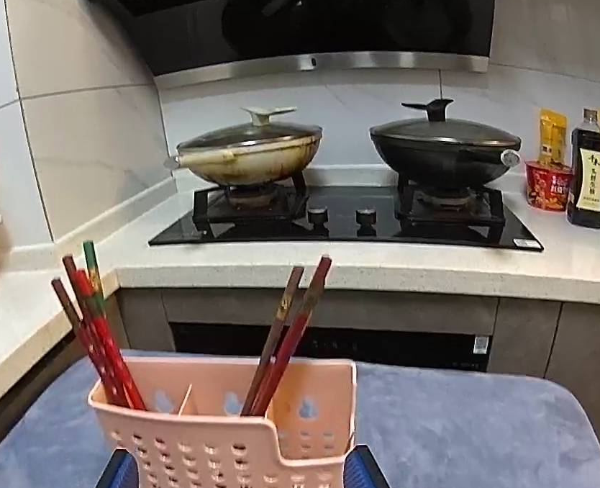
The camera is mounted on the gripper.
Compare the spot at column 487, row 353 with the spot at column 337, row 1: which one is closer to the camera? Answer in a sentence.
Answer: In the comparison between the spot at column 487, row 353 and the spot at column 337, row 1, the closer to the camera is the spot at column 487, row 353.
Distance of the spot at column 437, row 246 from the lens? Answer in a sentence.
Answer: Along the camera's viewing axis, the spot at column 437, row 246 is 29.9 inches out.
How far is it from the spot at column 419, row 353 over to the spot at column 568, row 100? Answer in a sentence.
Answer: The spot at column 419, row 353 and the spot at column 568, row 100 sit about 34.7 inches from each other.
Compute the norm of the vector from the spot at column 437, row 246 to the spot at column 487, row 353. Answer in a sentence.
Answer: In the real scene, the spot at column 437, row 246 and the spot at column 487, row 353 are separated by 8.1 inches, point to point.
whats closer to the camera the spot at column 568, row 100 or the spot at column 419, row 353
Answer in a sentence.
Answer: Between the spot at column 568, row 100 and the spot at column 419, row 353, the one closer to the camera is the spot at column 419, row 353.
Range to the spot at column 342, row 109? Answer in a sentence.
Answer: The depth of the spot at column 342, row 109 is 46.8 inches.
